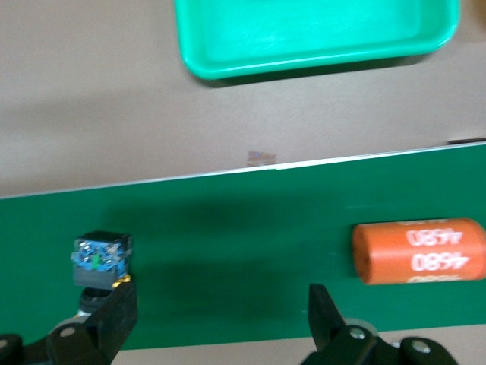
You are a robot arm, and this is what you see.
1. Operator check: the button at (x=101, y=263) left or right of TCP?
left
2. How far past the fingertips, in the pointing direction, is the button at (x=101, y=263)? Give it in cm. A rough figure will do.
approximately 7 centimetres
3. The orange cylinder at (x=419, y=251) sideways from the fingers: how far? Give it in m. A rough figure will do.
right: 0.14 metres
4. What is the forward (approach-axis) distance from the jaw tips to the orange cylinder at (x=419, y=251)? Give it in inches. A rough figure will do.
approximately 2 inches
